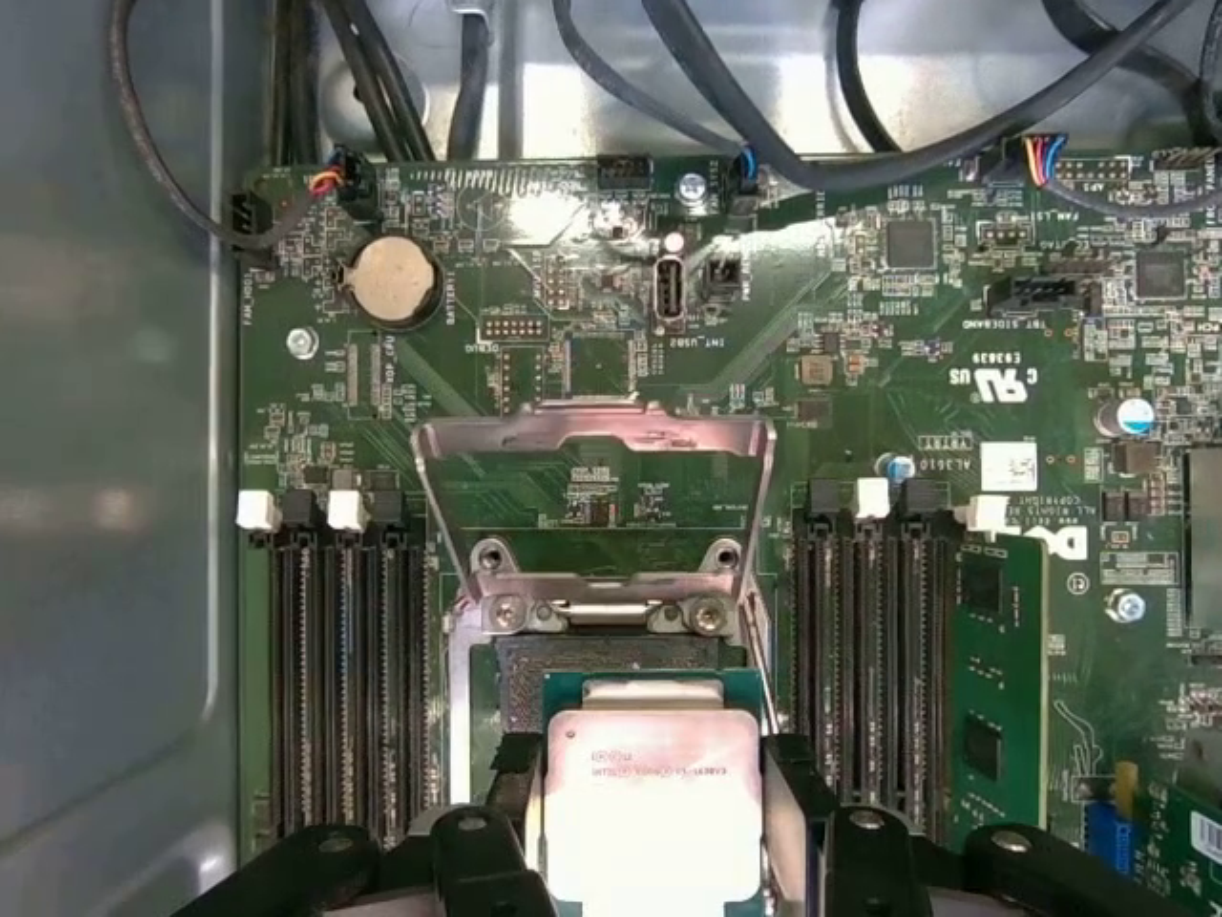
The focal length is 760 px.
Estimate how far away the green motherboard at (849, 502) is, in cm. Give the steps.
Actual span ≈ 20.9 cm
Edges: (280, 507), (1198, 499)
Span in pixels = √((1198 − 280)² + (507 − 499)²) = 918 px
Distance = focal length × actual span ÷ span in pixels = 760 × 20.9 ÷ 918 = 17.3 cm
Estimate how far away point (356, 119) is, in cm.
20.0
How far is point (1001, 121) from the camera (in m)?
0.17
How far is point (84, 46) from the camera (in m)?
0.14
